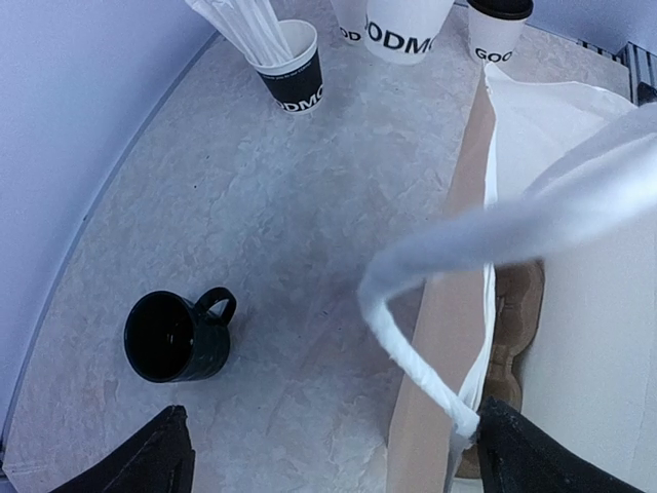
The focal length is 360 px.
measured depth of the dark handled mug (m)	0.384
side shift to align with the dark handled mug (m; count left as positive)	0.175
